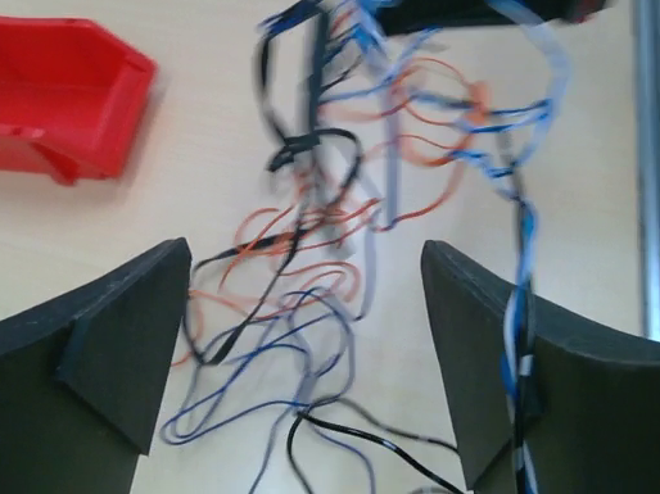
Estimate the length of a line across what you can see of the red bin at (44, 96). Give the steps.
Real span ~ 12.8 cm
Opposite edges: (22, 171), (37, 19)
Span in the image = sqrt((37 - 22)**2 + (171 - 19)**2) = 153 px
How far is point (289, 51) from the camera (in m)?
0.491
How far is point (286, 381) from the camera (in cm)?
34.4
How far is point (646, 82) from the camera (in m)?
0.451
